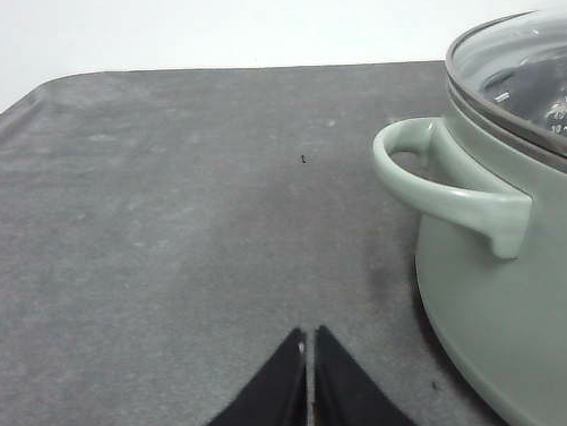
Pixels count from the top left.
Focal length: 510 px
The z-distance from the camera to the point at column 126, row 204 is 43 cm.
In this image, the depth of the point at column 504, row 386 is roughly 21 cm.
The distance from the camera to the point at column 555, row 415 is 19 cm.
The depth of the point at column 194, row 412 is 25 cm.
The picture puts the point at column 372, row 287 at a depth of 32 cm.
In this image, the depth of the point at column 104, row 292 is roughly 34 cm.
